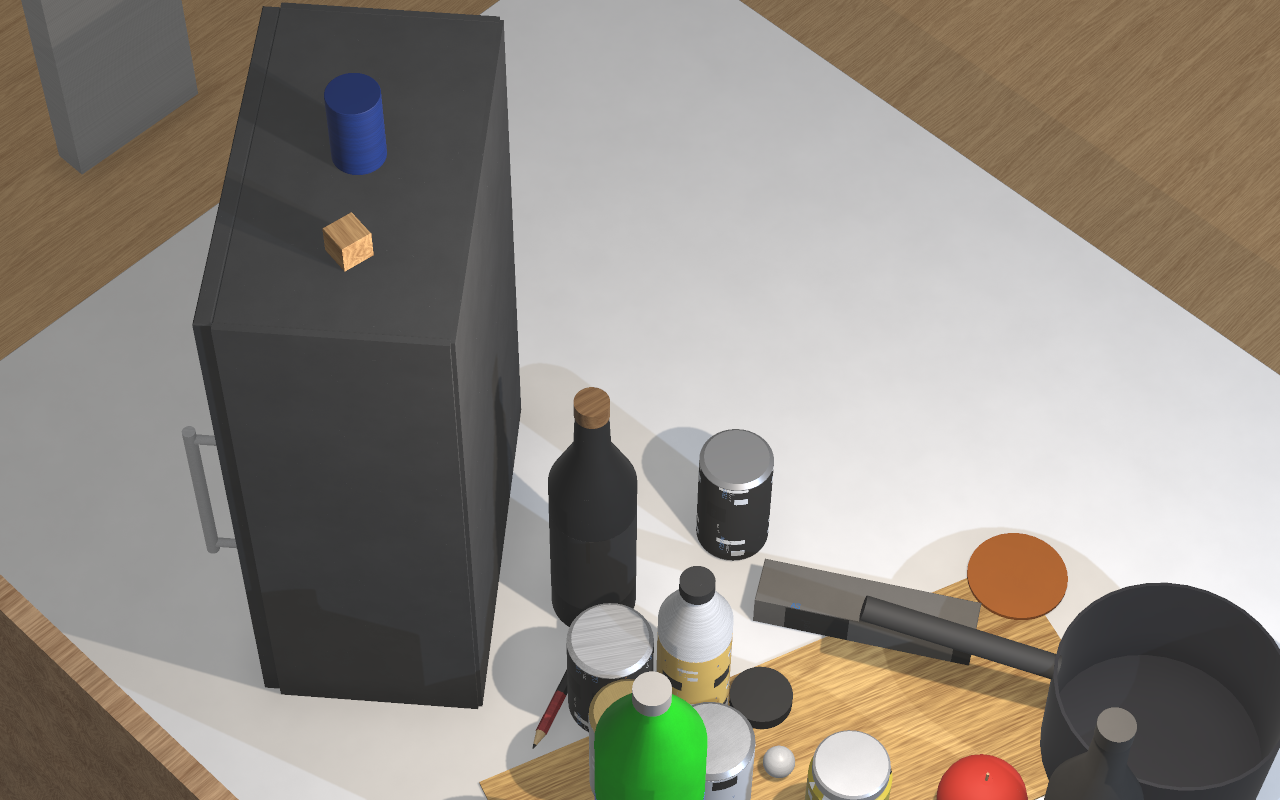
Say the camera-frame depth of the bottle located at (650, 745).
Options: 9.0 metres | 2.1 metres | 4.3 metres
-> 2.1 metres
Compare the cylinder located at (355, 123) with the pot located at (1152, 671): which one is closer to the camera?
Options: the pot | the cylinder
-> the cylinder
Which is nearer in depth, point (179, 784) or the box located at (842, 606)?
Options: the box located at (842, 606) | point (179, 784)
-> point (179, 784)
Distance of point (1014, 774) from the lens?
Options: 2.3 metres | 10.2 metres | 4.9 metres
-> 2.3 metres
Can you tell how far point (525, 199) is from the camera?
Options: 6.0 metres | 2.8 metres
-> 2.8 metres
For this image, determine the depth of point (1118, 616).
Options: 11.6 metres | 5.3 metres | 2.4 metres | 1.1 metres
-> 2.4 metres
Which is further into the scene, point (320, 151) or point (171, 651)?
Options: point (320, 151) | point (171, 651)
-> point (171, 651)
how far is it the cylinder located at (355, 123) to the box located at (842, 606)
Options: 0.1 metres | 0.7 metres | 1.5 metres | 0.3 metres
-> 0.7 metres
